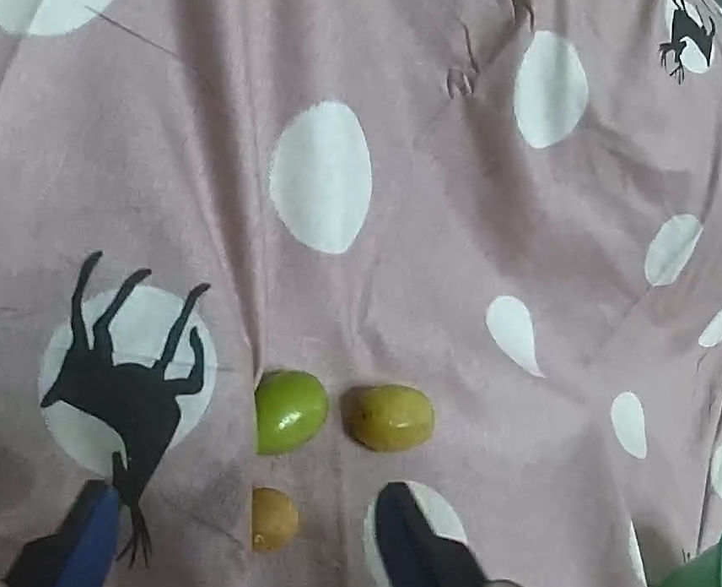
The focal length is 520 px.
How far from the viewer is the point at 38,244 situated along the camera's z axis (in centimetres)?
17.0

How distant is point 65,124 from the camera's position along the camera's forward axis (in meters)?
0.18

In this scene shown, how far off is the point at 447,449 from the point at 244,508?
16.1 cm

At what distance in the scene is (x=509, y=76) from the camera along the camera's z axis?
0.28 meters

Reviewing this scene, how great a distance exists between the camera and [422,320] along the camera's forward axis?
11.45 inches

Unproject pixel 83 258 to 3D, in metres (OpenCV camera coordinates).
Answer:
(-0.103, -0.016, 0.176)

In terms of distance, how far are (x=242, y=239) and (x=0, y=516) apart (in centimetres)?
14.6

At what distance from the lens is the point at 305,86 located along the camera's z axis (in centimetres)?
23.0

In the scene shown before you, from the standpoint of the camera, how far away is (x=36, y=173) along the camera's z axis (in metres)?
0.17

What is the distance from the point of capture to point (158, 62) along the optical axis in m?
0.20

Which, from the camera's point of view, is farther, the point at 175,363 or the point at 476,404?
the point at 476,404

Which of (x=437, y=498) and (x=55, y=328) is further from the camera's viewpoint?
(x=437, y=498)

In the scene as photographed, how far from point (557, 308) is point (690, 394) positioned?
0.883ft

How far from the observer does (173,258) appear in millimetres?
183

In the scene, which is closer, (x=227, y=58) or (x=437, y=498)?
(x=227, y=58)

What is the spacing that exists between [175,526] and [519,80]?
0.938 ft

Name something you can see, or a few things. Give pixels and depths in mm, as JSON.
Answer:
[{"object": "small yellow fruit", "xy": [273, 519], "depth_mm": 180}, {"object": "yellow-green fruit", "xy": [387, 418], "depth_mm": 244}, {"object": "green fruit", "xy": [289, 411], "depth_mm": 212}]

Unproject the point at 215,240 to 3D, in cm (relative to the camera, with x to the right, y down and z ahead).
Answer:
(-5.9, -2.2, 20.5)
